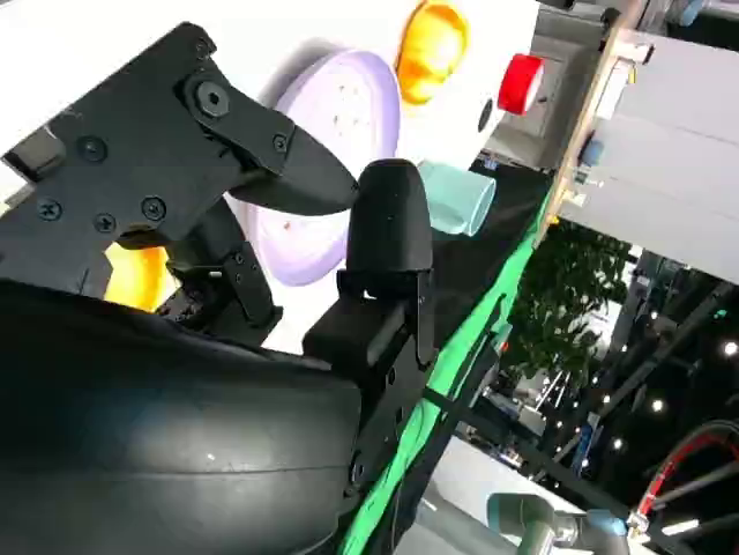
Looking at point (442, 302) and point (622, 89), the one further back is point (622, 89).
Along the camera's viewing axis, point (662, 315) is 4.7 m out.
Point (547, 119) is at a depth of 2.3 m.
